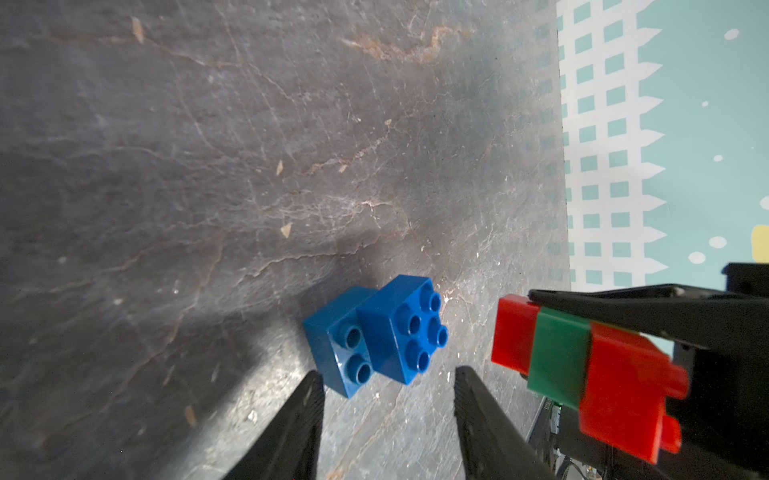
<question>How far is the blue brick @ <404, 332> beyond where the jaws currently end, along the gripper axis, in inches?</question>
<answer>The blue brick @ <404, 332> is 0.8 in ahead.</answer>
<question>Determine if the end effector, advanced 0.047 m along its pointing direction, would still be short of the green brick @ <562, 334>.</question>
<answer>no</answer>
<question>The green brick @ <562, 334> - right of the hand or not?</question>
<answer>yes</answer>
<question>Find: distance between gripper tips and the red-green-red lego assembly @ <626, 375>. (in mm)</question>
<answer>Something like 88 mm.</answer>
